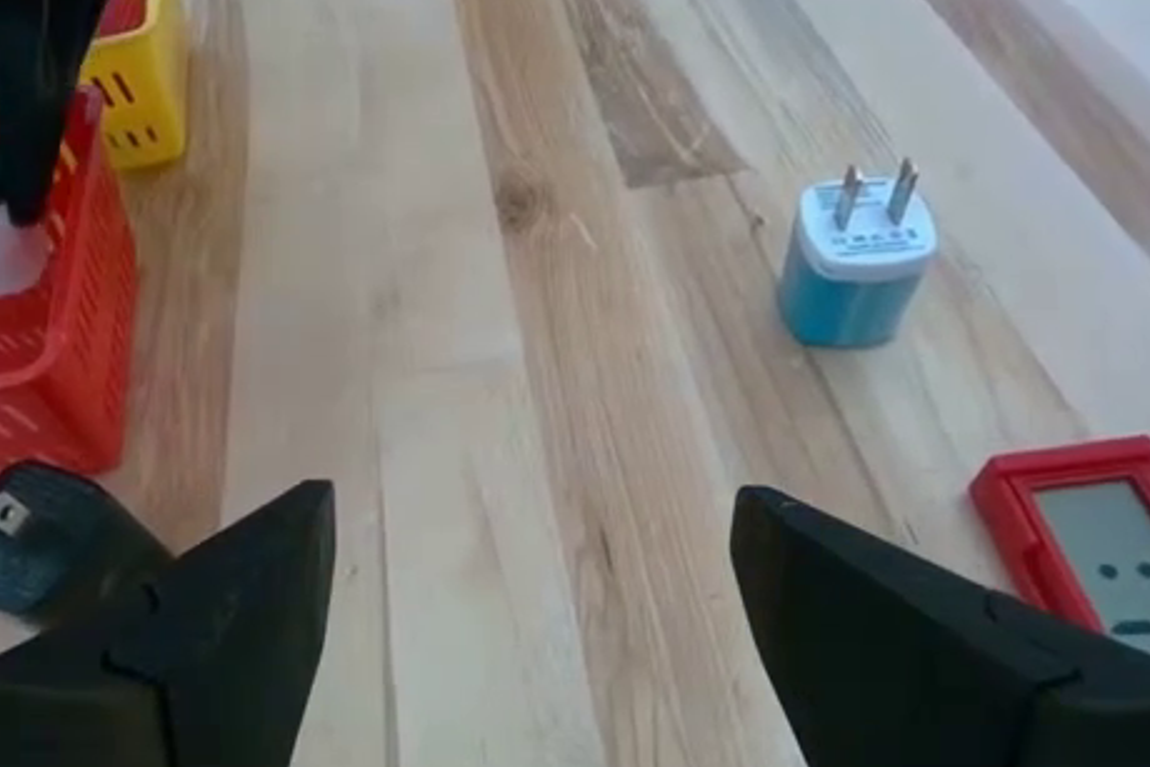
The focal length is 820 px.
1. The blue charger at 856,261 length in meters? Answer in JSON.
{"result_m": 0.045}
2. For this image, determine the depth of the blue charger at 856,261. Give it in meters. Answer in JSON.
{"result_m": 0.195}
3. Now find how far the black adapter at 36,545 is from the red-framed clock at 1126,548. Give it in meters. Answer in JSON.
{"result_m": 0.230}
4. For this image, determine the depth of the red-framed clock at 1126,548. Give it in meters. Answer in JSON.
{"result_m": 0.169}
